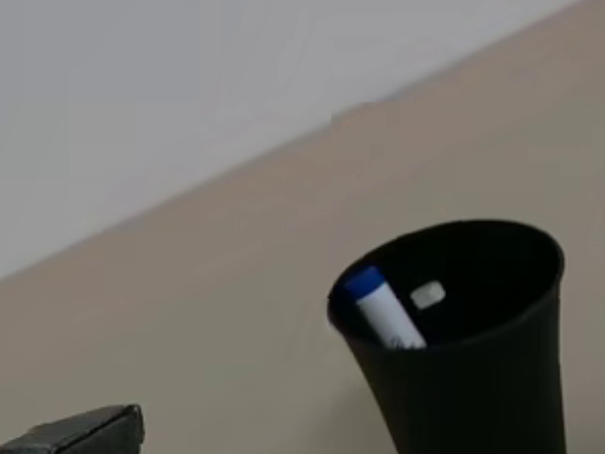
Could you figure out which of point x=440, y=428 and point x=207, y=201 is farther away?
point x=207, y=201
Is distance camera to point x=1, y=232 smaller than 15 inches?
No
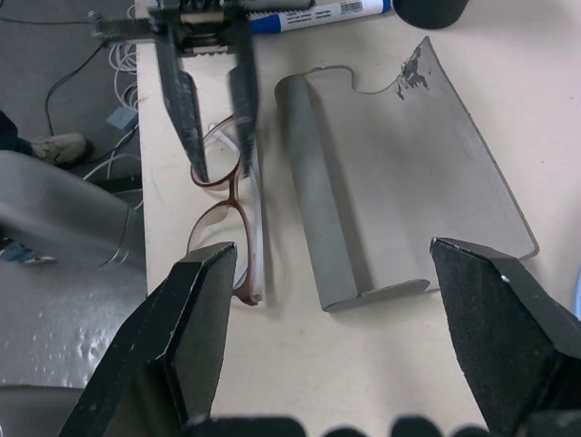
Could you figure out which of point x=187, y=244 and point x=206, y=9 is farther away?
point x=187, y=244
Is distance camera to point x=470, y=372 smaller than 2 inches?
No
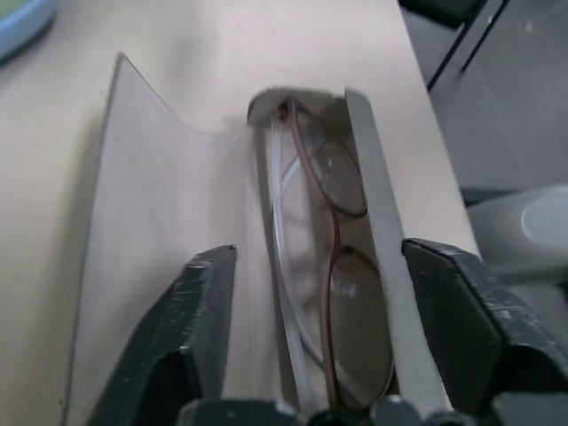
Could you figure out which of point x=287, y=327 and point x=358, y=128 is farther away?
point x=358, y=128
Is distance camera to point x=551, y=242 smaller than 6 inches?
No
